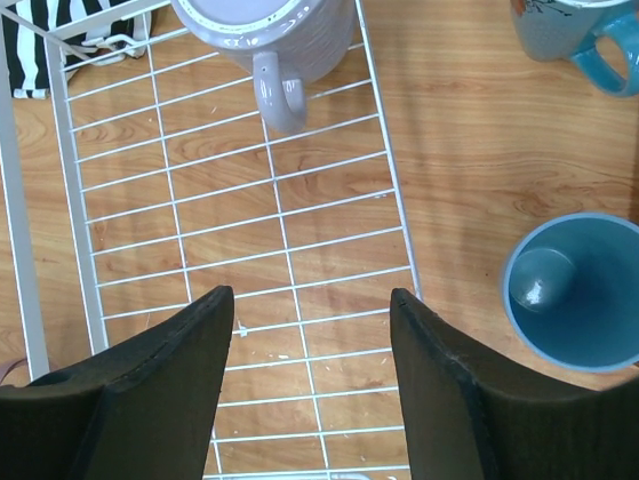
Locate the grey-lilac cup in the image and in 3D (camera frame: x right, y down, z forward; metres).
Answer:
(258,5), at (-0.032, -0.125, 0.236)

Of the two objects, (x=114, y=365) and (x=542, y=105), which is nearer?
(x=114, y=365)

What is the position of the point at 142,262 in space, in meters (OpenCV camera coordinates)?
(-0.160, 0.020, 0.404)

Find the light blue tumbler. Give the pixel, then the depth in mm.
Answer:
(590, 290), 284 mm

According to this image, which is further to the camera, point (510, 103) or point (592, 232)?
point (510, 103)

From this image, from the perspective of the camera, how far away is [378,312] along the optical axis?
13.59 inches

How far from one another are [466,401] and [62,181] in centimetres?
46.1

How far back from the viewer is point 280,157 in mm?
371

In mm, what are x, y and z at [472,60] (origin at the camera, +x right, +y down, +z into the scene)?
(116, -136, 331)

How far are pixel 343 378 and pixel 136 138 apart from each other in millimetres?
282

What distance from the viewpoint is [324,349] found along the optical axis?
35.6cm

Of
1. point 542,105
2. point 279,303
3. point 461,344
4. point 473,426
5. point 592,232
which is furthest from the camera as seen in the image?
point 279,303

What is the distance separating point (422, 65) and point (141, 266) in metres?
0.29

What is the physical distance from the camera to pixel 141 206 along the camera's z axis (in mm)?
406

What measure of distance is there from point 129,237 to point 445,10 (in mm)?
329

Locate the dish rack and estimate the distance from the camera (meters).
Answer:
[13,199], 0.310 meters

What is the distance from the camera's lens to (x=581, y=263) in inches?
11.59

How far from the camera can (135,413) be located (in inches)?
3.01

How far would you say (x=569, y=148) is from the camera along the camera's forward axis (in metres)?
0.31

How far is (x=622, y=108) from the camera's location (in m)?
0.30
